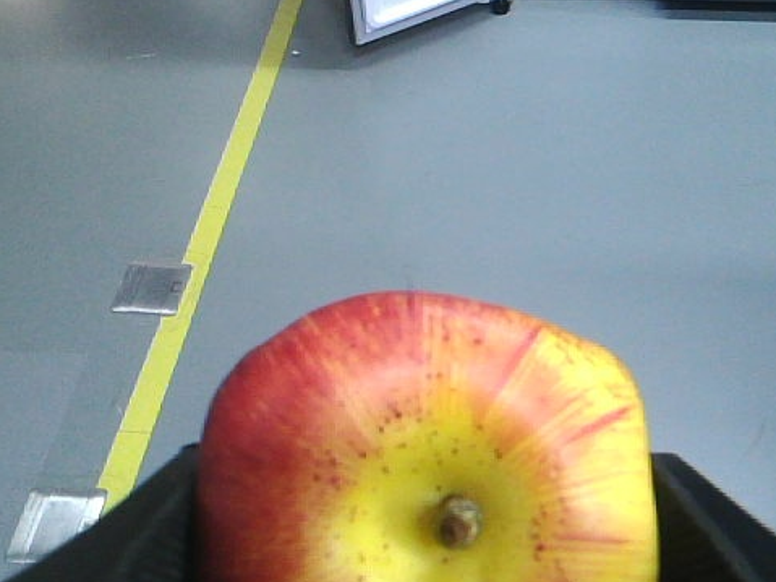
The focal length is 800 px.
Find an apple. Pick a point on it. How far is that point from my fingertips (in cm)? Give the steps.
Where the fingertips would meet: pixel (435, 507), depth ≈ 12.0 cm
Apple: pixel (428, 519), depth ≈ 10.5 cm
Forward = object depth - fingertip depth = 10.5 - 12.0 = -1.5 cm
Right of the fingertips ≈ -0.1 cm
Down from the fingertips ≈ -0.2 cm
Straight-line distance = √(forward² + right² + down²) = √((-1.5)² + (-0.1)² + (-0.2)²) = 1.5 cm
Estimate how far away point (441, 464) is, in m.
0.11
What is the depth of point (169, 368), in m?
1.34
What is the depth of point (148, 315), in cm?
140.9
